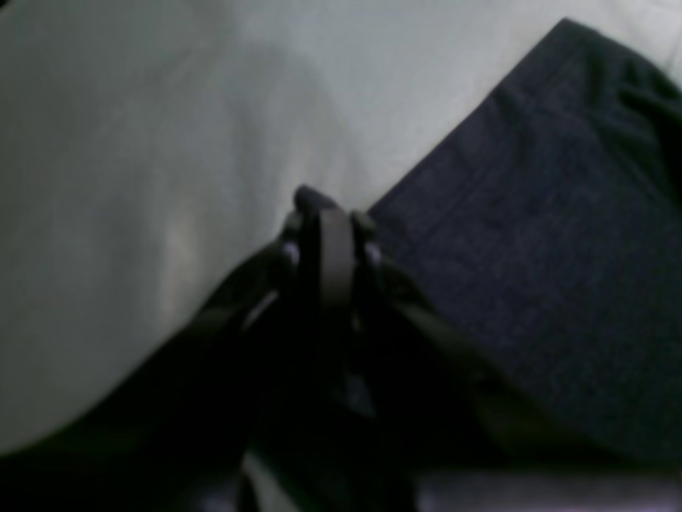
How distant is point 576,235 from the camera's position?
0.710 ft

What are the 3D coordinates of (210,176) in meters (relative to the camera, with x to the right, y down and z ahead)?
(-0.065, -0.039, 0.188)

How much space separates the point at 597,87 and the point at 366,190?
6.93 inches

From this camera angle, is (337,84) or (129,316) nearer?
(129,316)

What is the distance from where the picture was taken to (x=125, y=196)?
17.6 cm

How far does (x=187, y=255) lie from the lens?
173mm

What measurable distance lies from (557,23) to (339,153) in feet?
0.632

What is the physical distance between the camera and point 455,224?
20.4 centimetres

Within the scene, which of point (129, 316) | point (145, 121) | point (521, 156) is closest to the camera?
point (129, 316)

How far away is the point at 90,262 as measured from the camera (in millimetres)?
164

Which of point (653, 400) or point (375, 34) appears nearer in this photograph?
point (653, 400)

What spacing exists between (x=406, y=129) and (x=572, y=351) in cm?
14.3

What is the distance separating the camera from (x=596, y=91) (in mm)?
254

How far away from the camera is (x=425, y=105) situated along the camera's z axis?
0.228 metres

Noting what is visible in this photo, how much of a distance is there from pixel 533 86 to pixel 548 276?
12.4 centimetres

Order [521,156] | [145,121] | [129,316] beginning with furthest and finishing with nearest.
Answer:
[521,156], [145,121], [129,316]

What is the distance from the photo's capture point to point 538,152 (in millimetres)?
230

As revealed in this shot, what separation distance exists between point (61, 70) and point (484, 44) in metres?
0.248

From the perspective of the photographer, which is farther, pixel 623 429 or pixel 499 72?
pixel 499 72

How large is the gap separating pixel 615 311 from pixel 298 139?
0.615 feet

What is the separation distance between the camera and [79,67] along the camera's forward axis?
0.194 metres

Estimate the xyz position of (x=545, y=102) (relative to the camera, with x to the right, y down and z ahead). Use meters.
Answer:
(0.125, -0.094, 0.244)

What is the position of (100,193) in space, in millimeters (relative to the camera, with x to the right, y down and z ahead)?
(-113, -30, 175)
